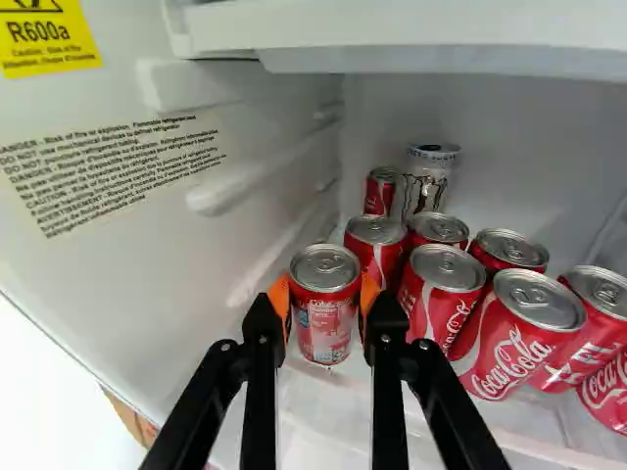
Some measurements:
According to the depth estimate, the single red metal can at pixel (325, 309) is 16.4 centimeters from the camera.
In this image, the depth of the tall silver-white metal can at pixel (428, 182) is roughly 25.5 centimeters.
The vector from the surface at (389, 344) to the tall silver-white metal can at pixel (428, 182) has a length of 19.5 centimeters.
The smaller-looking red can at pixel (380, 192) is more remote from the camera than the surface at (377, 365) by 18.8 centimeters.
